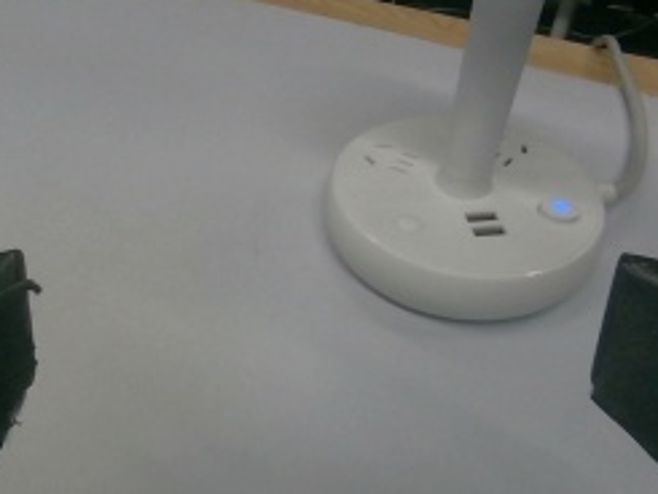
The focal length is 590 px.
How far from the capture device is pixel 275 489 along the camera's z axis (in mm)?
190

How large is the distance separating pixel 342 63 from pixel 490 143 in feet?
0.636

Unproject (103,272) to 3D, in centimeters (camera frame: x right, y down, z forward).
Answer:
(-10.2, 1.2, 25.3)

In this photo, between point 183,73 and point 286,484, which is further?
point 183,73

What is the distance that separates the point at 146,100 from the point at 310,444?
0.823 feet

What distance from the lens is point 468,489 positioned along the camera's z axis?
196 mm

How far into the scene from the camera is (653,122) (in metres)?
0.366

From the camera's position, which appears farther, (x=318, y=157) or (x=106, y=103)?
(x=106, y=103)

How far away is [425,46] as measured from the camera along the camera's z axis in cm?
42.9

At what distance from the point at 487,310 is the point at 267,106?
0.198m

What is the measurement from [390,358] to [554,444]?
62 millimetres

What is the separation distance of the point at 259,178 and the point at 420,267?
115 millimetres

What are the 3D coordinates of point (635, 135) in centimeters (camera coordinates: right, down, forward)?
(16.8, -6.2, 34.7)

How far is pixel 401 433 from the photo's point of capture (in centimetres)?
20.8

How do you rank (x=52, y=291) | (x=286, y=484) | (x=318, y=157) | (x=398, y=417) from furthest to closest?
(x=318, y=157)
(x=52, y=291)
(x=398, y=417)
(x=286, y=484)

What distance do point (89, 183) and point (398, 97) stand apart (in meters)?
0.196

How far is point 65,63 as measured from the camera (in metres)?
0.393

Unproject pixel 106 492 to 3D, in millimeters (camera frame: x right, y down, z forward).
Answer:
(-73, 81, 184)

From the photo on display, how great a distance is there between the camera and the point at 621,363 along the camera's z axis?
8.9 centimetres

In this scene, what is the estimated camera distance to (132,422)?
20.2cm

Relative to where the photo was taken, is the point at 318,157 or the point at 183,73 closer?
the point at 318,157

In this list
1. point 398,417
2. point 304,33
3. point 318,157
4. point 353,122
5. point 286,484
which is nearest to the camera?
point 286,484

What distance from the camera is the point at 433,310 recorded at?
239 millimetres
